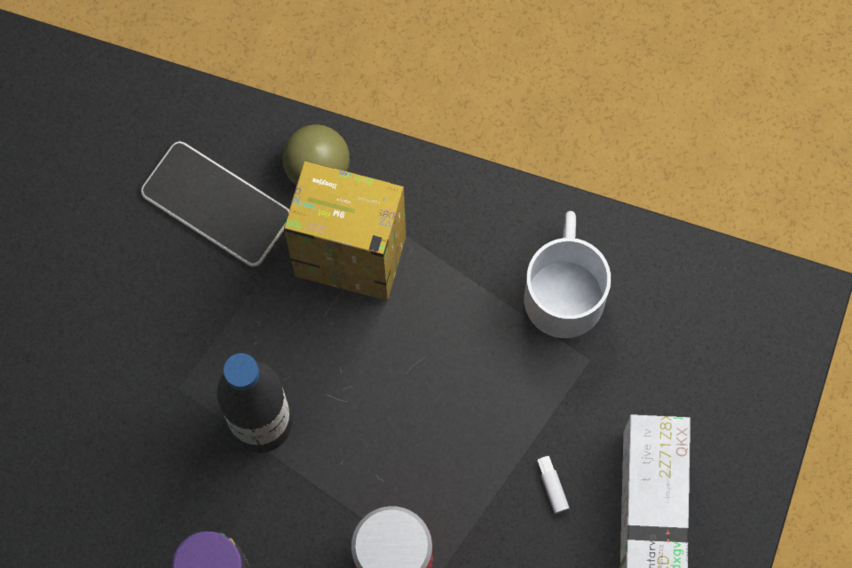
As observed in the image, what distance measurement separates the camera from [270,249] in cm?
220.6

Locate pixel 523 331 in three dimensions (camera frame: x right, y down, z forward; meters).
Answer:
(0.096, 0.047, 2.184)

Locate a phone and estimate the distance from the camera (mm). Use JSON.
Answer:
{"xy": [216, 203], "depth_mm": 2213}

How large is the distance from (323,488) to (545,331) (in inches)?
10.51

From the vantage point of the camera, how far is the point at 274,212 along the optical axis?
7.251 feet

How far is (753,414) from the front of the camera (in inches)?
85.11

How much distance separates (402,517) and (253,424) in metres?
0.16

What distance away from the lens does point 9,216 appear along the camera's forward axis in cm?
221.9

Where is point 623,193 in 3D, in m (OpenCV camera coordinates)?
(0.287, -0.132, 3.210)

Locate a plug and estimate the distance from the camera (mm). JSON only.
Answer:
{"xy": [553, 485], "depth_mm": 2132}

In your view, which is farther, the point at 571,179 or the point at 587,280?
the point at 571,179

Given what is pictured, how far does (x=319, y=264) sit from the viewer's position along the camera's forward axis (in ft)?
6.98

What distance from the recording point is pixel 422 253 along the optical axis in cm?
220.6

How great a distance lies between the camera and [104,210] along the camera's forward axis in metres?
2.22

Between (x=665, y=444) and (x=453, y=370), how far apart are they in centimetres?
23.3

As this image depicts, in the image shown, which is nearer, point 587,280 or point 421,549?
point 421,549

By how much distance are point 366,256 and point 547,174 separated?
3.916 feet

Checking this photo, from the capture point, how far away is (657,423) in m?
2.07

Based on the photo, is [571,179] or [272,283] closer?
[272,283]
